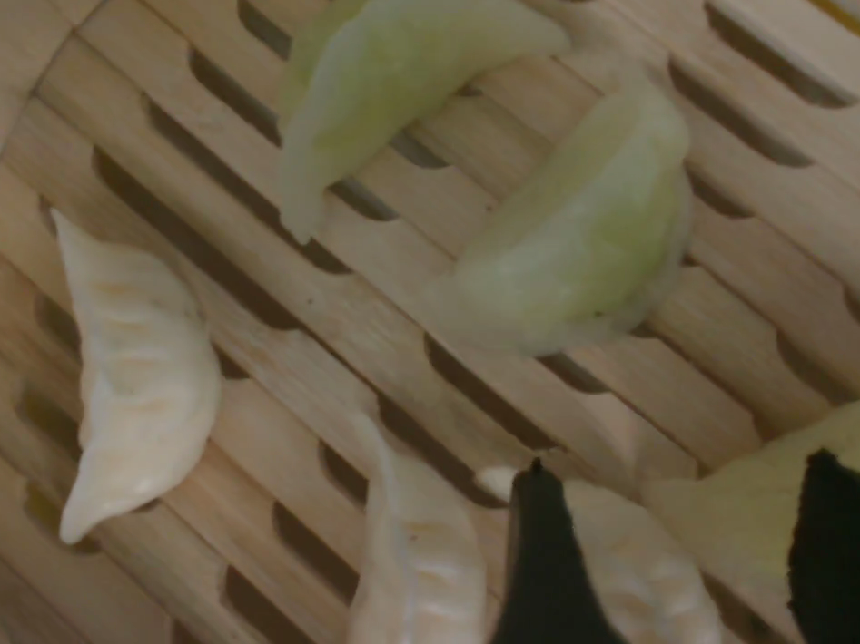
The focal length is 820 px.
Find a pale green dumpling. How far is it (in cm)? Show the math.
Pixel: (561, 278)
Edge pixels: (491, 348), (688, 138)
Size in pixels = √((688 - 491)² + (348 - 138)²) = 288 px
Physical size ≈ 4.9 cm
Distance = focal length · physical size / size in pixels = 820 · 4.9 / 288 = 14.0 cm
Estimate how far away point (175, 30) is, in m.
0.162
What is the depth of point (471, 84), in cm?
15.4
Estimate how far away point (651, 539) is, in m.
0.132
